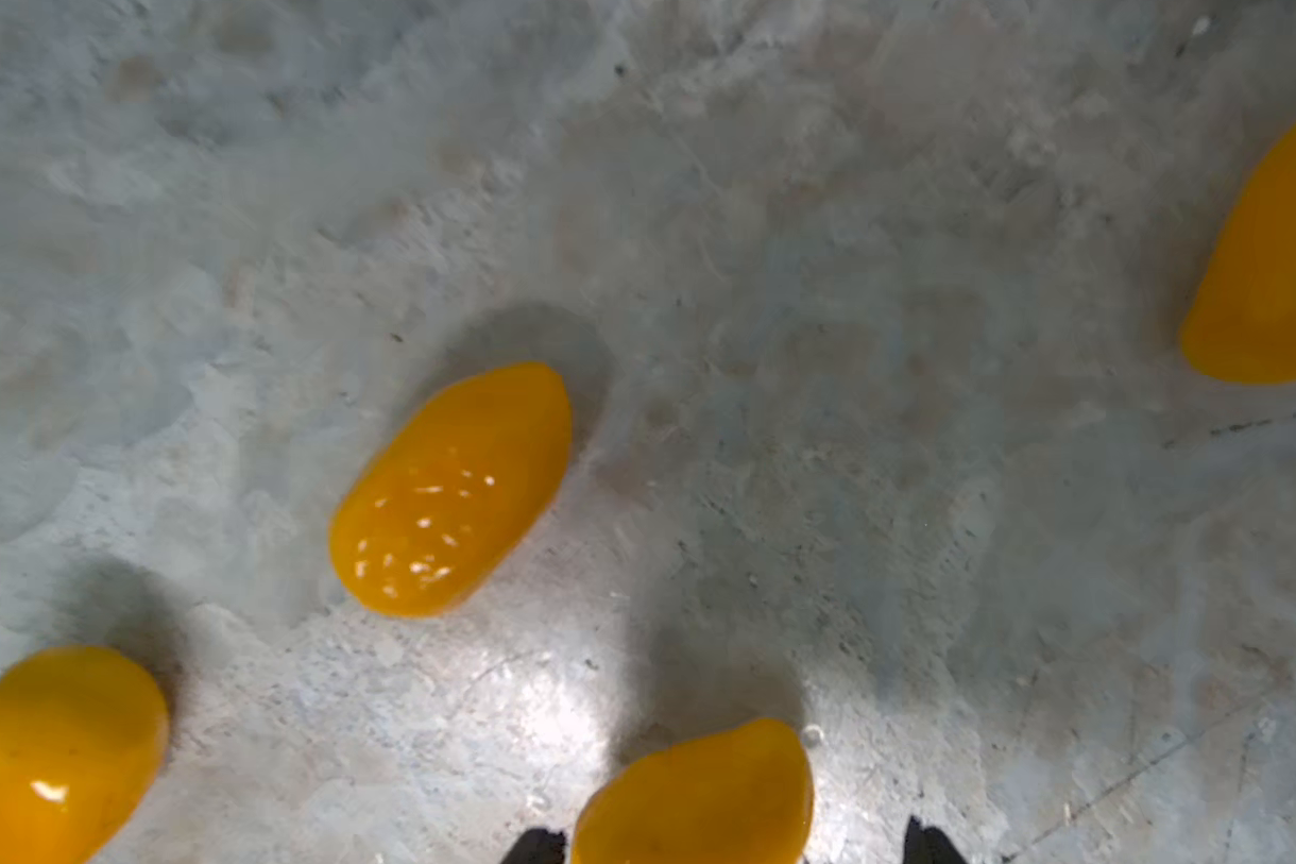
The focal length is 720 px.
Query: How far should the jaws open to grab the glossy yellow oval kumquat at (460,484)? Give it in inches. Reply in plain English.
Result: From the image, the width of the glossy yellow oval kumquat at (460,484) is estimated at 0.8 in.
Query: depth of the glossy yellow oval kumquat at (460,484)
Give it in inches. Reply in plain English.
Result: Measured from the camera, the glossy yellow oval kumquat at (460,484) is 3.6 in away.
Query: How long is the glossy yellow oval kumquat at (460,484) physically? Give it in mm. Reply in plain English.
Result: The object referred to as the glossy yellow oval kumquat at (460,484) is roughly 38 mm long.
